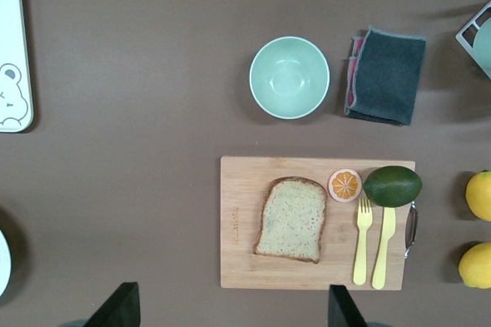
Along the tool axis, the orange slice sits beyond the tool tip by 0.380 m.
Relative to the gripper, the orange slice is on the right.
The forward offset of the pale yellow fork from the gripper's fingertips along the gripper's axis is 0.379 m.
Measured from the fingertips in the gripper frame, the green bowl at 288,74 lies 0.063 m right, 0.179 m up and 0.375 m forward.
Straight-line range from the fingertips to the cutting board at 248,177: 0.385 m.
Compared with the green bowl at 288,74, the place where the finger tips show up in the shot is lower.
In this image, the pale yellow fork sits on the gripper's right.
